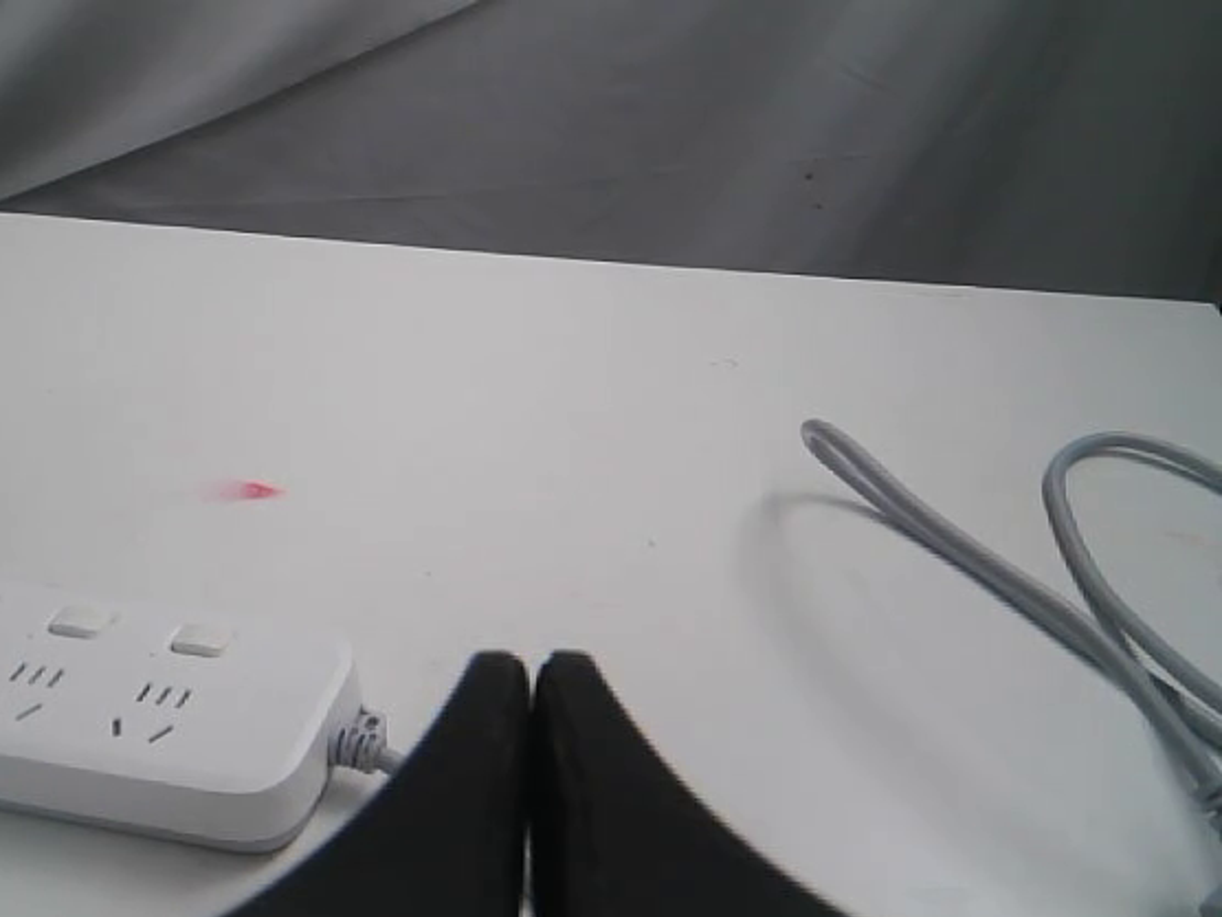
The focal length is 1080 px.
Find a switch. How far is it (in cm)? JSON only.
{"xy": [198, 638], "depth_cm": 34.8}
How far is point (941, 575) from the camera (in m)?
0.43
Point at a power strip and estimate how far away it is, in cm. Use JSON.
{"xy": [150, 720], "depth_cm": 31.9}
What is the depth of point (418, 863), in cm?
7.3
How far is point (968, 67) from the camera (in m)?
1.10
